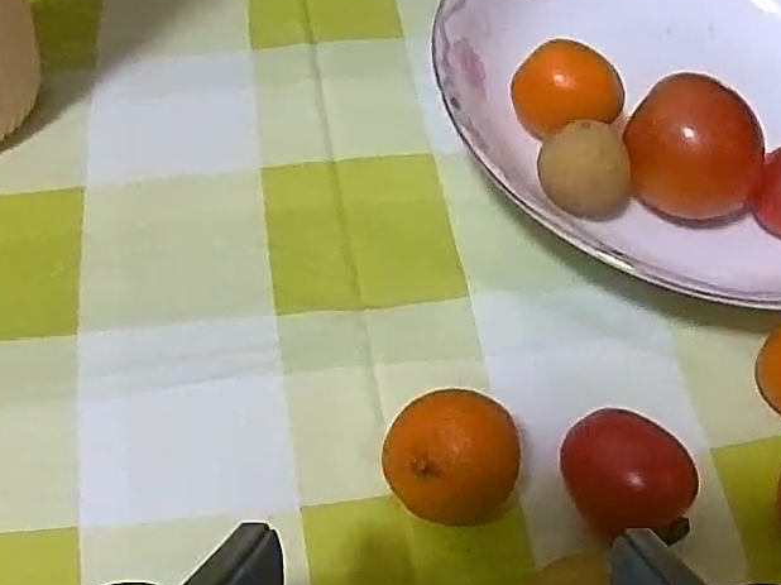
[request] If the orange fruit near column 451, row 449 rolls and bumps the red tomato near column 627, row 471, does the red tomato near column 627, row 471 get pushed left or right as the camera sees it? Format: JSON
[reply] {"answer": "right"}
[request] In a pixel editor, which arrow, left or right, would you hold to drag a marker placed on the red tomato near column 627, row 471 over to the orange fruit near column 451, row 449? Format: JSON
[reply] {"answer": "left"}
